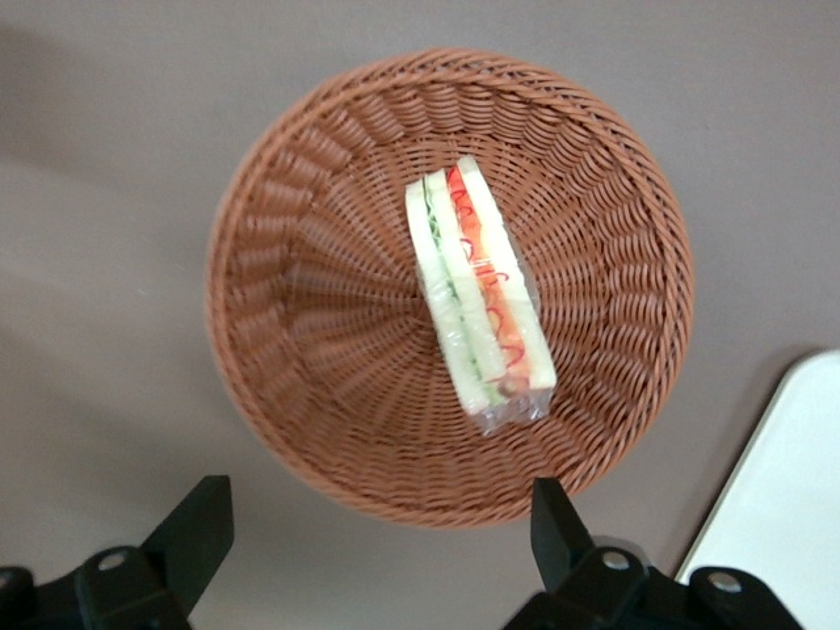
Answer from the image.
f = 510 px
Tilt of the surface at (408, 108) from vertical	29 deg
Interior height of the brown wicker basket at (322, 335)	1.9 inches
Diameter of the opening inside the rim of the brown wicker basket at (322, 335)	10.8 inches
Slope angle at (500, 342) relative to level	38 deg
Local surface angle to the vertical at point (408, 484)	34 deg
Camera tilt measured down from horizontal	77 deg
